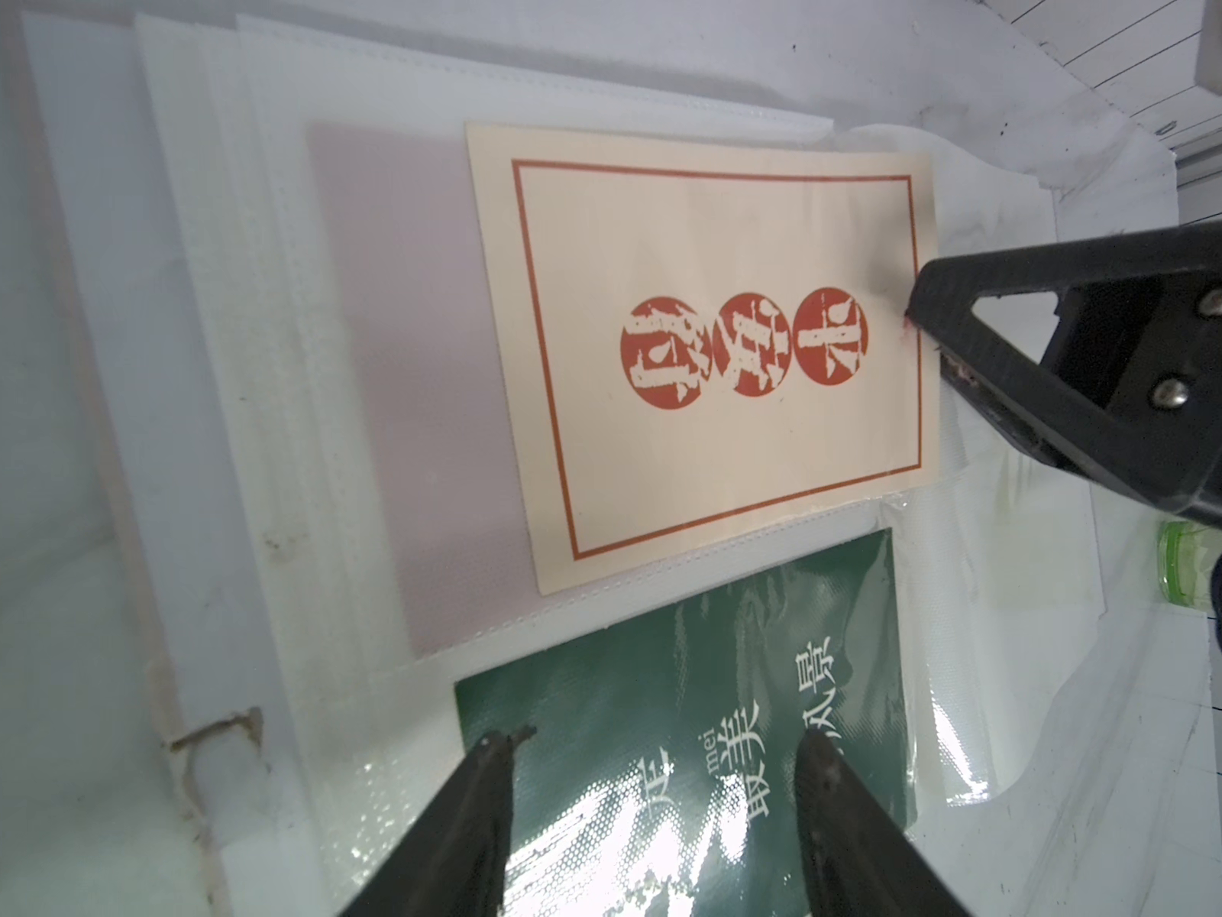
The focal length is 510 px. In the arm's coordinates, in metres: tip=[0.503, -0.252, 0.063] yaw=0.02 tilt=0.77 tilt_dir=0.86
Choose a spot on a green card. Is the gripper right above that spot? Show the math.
Green card: at (671, 708)
Going straight down, the gripper lands at: (557, 692)
Error right in the picture ~ 0.034 m
Error up in the picture ~ -0.011 m
Picture right, in the arm's axes = (cos(yaw), sin(yaw)) = (cos(0.02), sin(0.02)) = (1.000, 0.020)
Picture up, in the arm's axes = (-sin(yaw), cos(yaw)) = (-0.020, 1.000)
Move = error right * picture right + error up * picture up = 0.034 * (1.000, 0.020) + (-0.011) * (-0.020, 1.000) = (0.034, -0.010) m
New position = tip + move = (0.503, -0.252) + (0.034, -0.010) = (0.537, -0.262) m
Length of the move = sqrt(0.034**2 + (-0.010)**2) = 0.035 m
Lined up (within 0.02 m)? 0.035 >= 0.02, so no
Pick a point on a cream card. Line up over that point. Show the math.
Cream card: at (722, 374)
Going straight down, the gripper lands at: (557, 692)
Error right in the picture ~ 0.048 m
Error up in the picture ~ 0.077 m
Picture right, in the arm's axes = (cos(yaw), sin(yaw)) = (cos(0.02), sin(0.02)) = (1.000, 0.020)
Picture up, in the arm's axes = (-sin(yaw), cos(yaw)) = (-0.020, 1.000)
Move = error right * picture right + error up * picture up = 0.048 * (1.000, 0.020) + 0.077 * (-0.020, 1.000) = (0.046, 0.078) m
New position = tip + move = (0.503, -0.252) + (0.046, 0.078) = (0.549, -0.174) m
Length of the move = sqrt(0.046**2 + 0.078**2) = 0.091 m
Already lined up (within 0.02 m)? 0.091 >= 0.02, so no
